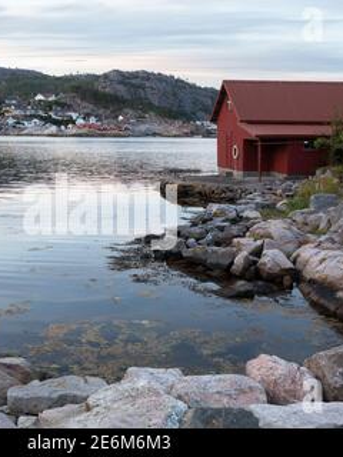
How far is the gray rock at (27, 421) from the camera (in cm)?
824.2
